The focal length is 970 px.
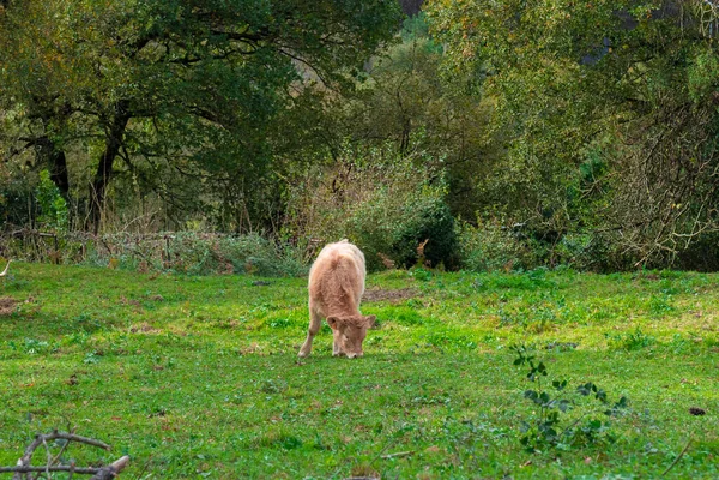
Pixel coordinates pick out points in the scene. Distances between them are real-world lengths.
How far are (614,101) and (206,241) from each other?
11.4m

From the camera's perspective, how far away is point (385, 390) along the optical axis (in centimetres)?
1160

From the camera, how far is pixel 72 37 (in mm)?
25781

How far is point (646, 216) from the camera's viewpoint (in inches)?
961

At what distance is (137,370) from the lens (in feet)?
45.7

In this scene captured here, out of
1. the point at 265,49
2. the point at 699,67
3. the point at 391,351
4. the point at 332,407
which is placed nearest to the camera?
the point at 332,407

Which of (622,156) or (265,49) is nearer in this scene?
(622,156)

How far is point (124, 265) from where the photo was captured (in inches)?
1016

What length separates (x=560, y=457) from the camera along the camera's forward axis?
747 centimetres

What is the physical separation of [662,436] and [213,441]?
4.05 metres

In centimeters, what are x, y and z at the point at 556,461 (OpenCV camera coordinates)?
(147, 165, 727)

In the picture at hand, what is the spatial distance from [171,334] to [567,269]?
10216 millimetres

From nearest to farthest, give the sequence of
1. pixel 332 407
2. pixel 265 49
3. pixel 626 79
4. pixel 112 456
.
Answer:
pixel 112 456 < pixel 332 407 < pixel 626 79 < pixel 265 49

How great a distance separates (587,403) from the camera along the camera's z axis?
10336mm

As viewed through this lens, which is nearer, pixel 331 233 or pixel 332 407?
pixel 332 407

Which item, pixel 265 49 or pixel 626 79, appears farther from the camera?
pixel 265 49

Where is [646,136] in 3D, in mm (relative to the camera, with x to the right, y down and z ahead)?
(7340, -2651, 24875)

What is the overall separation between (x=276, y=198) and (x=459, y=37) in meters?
10.4

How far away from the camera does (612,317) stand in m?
17.8

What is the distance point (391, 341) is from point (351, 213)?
9.50 m

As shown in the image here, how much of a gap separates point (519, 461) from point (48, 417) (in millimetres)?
5760

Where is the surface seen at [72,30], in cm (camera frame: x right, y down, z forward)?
(-776, -565, 2630)

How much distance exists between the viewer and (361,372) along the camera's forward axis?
13.1 m
